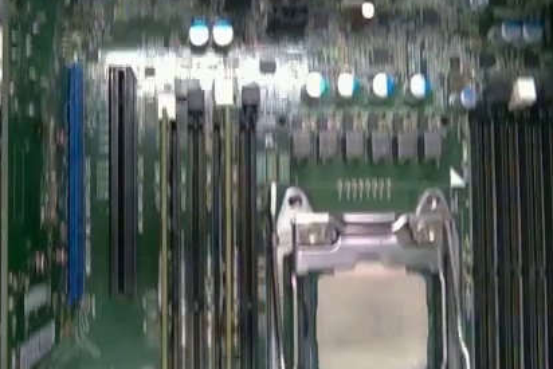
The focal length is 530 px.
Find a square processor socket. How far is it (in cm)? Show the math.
Pixel: (373, 306)
Opposite edges: (316, 325), (428, 325)
Span in pixels = 428 - 316 = 112 px
Real span ~ 4.4 cm
Depth = focal length * real span / span in pixels = 530 * 4.4 / 112 = 20.8 cm
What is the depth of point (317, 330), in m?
0.204
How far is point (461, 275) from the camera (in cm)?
21.2
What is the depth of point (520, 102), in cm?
19.9
